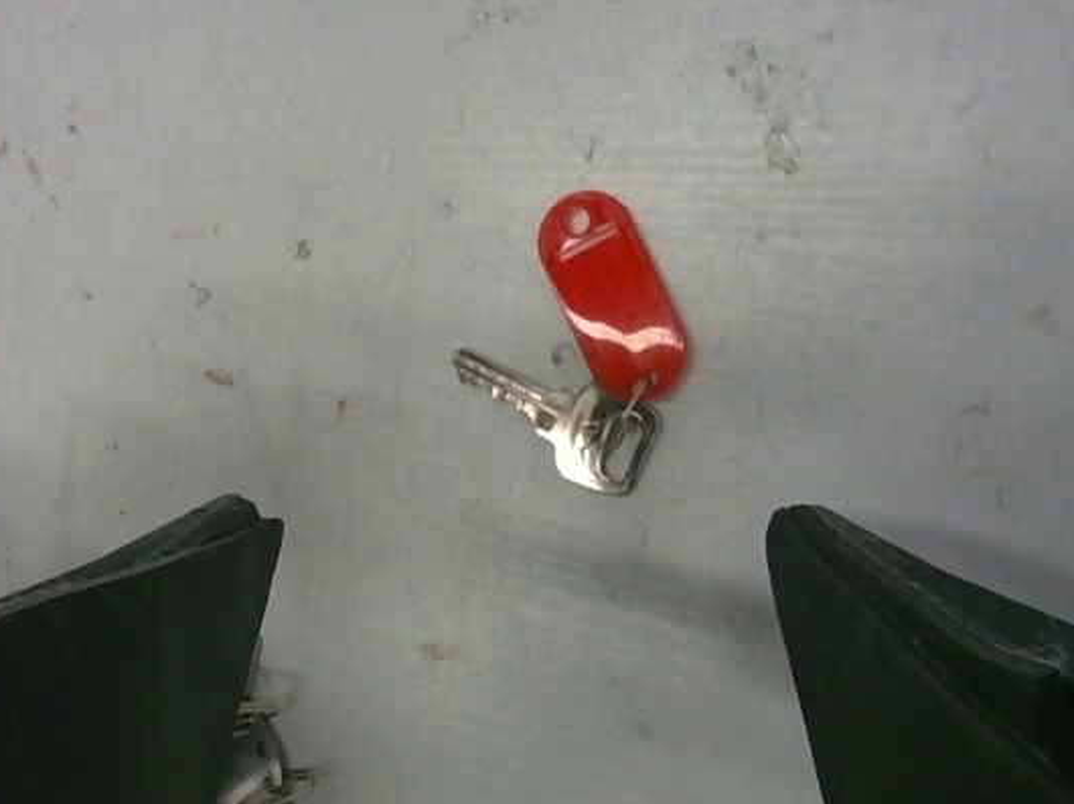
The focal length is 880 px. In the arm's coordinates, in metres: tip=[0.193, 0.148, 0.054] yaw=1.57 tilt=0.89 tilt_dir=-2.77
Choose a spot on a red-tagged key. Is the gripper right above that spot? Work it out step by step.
Red-tagged key: at (627, 329)
Going straight down, the gripper lands at: (618, 466)
Error right in the picture ≈ 0.003 m
Error up in the picture ≈ 0.030 m
Picture right, in the arm's axes = (cos(yaw), sin(yaw)) = (cos(1.57), sin(1.57)) = (0.001, 1.000)
Picture up, in the arm's axes = (-sin(yaw), cos(yaw)) = (-1.000, 0.001)
Move = error right × picture right + error up × picture up = 0.003 × (0.001, 1.000) + 0.030 × (-1.000, 0.001) = (-0.030, 0.003) m
New position = tip + move = (0.193, 0.148) + (-0.030, 0.003) = (0.163, 0.151) m
Length of the move = √((-0.030)² + 0.003²) = 0.030 m
Lined up (within 0.02 m)? 0.030 ≥ 0.02, so no
